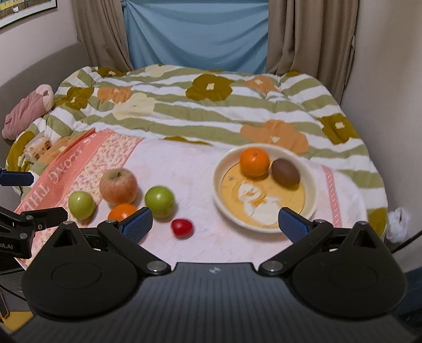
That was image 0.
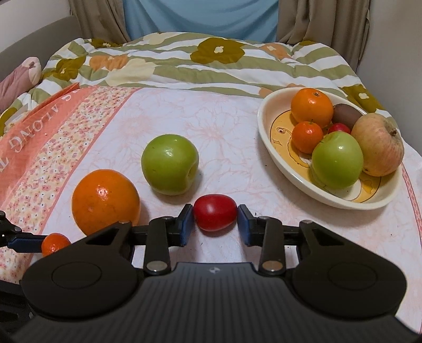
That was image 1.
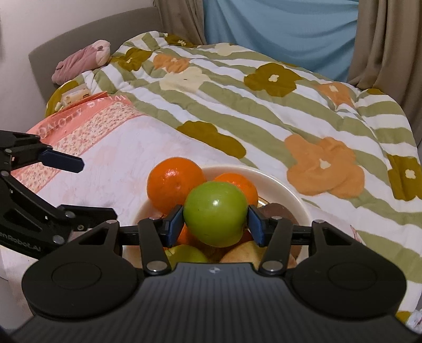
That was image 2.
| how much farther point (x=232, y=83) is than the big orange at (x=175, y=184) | 63.0 cm |
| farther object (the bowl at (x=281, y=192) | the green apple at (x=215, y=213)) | the bowl |
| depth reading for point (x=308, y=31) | 95.0 cm |
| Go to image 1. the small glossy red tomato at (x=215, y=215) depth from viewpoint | 14.5 cm |
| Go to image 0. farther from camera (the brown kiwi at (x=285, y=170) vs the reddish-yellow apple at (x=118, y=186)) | the brown kiwi |
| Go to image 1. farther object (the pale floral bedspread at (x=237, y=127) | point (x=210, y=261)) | the pale floral bedspread at (x=237, y=127) |
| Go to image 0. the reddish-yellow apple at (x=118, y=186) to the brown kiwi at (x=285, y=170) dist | 29.5 cm |
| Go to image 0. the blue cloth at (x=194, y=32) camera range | 126.0 cm |
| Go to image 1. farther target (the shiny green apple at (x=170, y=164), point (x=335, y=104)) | point (x=335, y=104) |
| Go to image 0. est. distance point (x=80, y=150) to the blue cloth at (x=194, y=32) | 129.5 cm |
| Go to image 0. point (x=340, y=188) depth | 35.3 cm |
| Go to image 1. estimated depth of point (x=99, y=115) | 27.0 cm |
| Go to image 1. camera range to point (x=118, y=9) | 97.6 cm |
